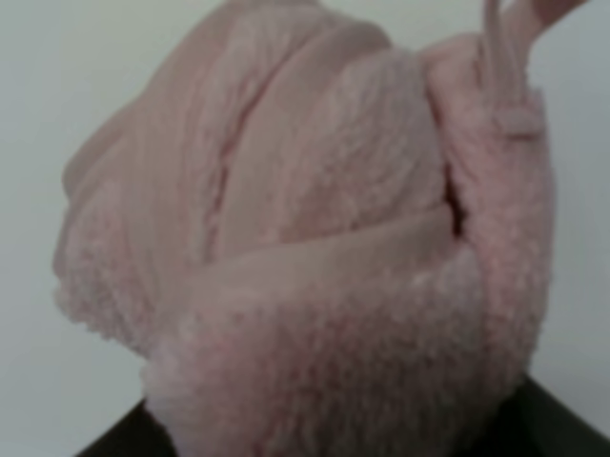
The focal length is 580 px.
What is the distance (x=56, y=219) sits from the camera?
21.7cm

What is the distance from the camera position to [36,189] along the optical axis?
0.713 feet

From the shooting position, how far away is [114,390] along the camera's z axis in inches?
8.75

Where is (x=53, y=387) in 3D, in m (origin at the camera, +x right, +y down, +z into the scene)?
(-0.098, 0.064, 0.229)

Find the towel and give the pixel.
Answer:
(315, 247)

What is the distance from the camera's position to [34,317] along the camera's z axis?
0.733ft

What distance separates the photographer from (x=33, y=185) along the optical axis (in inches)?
8.55

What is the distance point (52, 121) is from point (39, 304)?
6.9 cm

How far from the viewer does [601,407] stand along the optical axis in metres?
0.209

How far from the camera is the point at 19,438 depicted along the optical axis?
0.786 ft

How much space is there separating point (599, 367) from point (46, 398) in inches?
8.19

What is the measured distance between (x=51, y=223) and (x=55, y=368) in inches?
2.25

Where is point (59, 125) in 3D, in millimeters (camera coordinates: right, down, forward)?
(-88, -36, 210)

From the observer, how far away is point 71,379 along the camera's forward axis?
0.226 m
